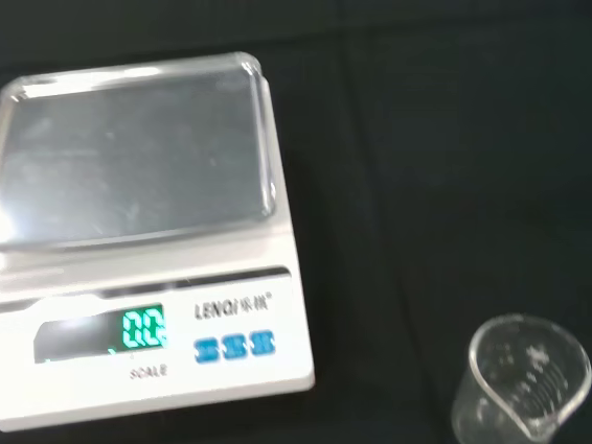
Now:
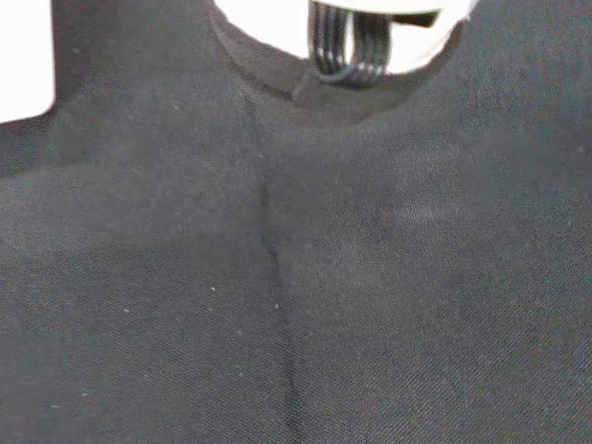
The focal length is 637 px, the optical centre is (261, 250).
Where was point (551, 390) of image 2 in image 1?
out of view
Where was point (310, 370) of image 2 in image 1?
out of view
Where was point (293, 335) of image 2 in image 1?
out of view
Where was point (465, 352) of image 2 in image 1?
out of view
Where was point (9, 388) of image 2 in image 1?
out of view
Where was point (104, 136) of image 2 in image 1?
[341, 404]
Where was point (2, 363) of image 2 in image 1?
out of view
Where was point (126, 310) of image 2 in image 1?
out of view
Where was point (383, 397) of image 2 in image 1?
out of view
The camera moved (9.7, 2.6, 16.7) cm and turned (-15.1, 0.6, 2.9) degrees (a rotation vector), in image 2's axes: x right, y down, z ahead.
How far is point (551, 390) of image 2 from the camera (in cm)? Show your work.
Same point in image 1: out of view, so can't triangulate
Estimated depth ~ 17.3 cm
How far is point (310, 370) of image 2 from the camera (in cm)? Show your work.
Same point in image 1: out of view, so can't triangulate
Estimated depth ~ 18.1 cm
